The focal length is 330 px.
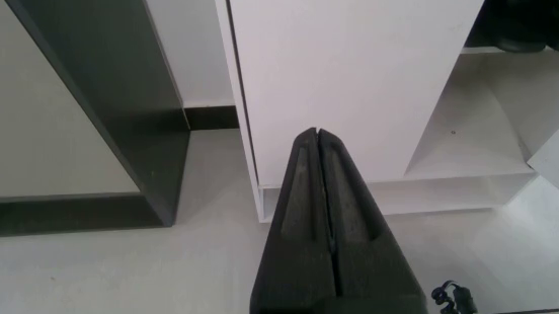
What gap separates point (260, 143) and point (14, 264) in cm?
55.1

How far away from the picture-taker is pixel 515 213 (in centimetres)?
66.8

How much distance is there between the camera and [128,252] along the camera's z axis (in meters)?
0.650

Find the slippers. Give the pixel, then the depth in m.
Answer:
(554, 23), 0.423 m

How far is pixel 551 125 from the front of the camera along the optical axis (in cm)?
51.4

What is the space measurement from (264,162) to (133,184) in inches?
8.78

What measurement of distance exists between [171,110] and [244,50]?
1.263 ft

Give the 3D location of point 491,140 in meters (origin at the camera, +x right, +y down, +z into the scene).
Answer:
(0.392, -0.031, 0.596)

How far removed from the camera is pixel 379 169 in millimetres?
542

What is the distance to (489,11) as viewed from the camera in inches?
17.82

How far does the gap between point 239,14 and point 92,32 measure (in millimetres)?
219

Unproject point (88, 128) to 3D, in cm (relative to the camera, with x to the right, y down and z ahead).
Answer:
(-25.2, -3.8, 44.4)

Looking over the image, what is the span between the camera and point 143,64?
569mm

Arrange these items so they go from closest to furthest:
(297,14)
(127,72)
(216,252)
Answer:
1. (297,14)
2. (127,72)
3. (216,252)

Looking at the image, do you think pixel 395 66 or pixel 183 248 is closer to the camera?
pixel 395 66

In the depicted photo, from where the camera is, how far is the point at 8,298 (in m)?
0.610

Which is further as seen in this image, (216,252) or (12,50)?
(216,252)

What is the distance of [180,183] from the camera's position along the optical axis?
728 mm
